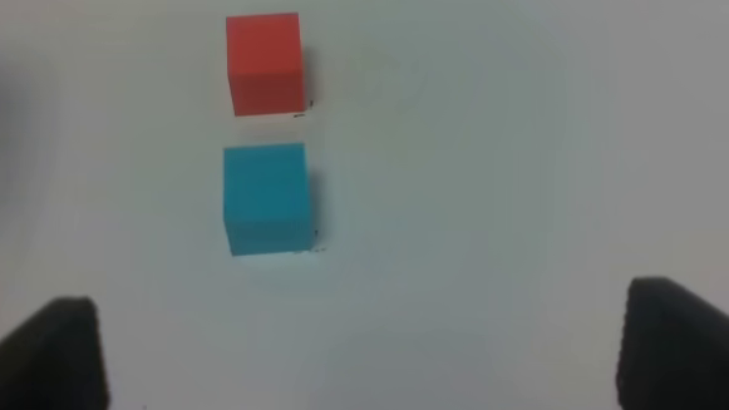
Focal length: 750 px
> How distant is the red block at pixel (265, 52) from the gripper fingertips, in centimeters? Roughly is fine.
Approximately 30 cm.
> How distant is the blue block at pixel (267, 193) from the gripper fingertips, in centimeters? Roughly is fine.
Approximately 24 cm.
